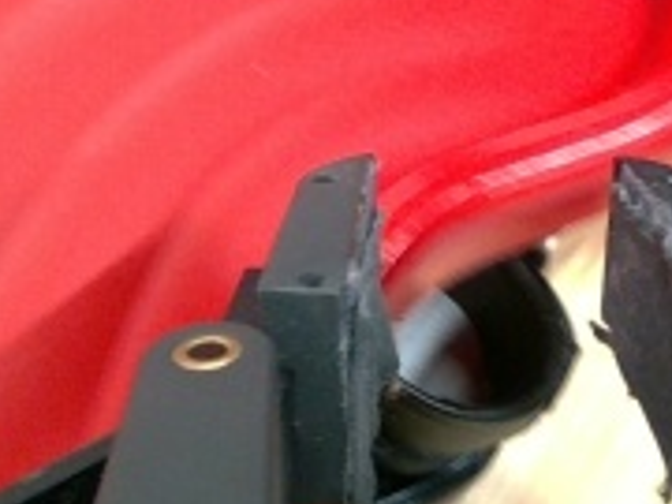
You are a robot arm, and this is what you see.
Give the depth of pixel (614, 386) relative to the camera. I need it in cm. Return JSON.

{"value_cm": 47.2}

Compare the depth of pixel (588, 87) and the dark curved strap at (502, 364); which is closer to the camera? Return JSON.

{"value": "pixel (588, 87)"}

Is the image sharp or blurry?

Somewhat blurry

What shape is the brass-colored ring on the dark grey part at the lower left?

It is round, like a small eyelet, and looks oval from this angle.

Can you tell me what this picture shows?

It is a close-up of dark gripper parts near a large, smooth red object and a dark curved band, with a light wood-colored surface behind them.

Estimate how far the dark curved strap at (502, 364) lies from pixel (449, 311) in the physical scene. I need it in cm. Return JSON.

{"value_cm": 3.0}

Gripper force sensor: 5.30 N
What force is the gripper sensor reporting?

5.30 N

